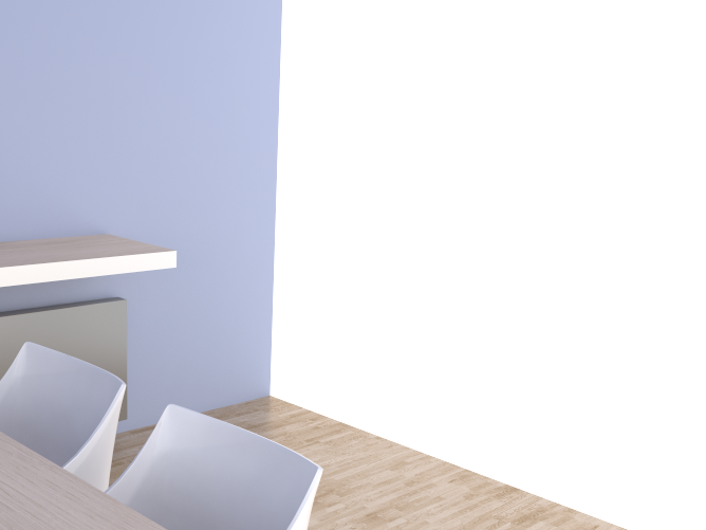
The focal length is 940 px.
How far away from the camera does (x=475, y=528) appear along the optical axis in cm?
315

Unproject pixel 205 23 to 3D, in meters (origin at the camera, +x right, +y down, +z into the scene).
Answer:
(-0.60, -0.98, 3.89)

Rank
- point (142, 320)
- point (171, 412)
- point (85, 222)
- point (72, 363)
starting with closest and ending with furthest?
point (171, 412), point (72, 363), point (85, 222), point (142, 320)

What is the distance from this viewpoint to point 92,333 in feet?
11.9

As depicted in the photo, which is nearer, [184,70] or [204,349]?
[184,70]

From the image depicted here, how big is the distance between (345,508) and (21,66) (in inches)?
76.2

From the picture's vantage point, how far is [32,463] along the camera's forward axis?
1703 millimetres

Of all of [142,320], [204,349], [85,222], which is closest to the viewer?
[85,222]

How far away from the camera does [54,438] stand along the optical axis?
7.24 feet

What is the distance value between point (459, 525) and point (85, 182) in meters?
1.89

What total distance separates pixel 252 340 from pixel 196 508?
8.28 ft

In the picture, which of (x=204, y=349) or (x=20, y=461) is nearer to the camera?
(x=20, y=461)

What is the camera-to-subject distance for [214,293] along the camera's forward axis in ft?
13.5

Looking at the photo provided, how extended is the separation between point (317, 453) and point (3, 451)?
211cm

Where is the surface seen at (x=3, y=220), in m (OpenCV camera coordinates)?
(-1.26, -0.16, 3.38)

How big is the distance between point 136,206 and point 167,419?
2.06 meters

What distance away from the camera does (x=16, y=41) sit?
10.9 ft

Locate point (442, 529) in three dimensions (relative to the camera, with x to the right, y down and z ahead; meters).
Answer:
(0.30, 0.89, 3.13)

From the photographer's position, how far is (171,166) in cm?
387

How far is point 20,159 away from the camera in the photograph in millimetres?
3391

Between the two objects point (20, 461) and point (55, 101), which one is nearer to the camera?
point (20, 461)

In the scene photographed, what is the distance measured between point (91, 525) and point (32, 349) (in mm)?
881

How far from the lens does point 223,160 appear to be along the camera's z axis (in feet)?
13.3
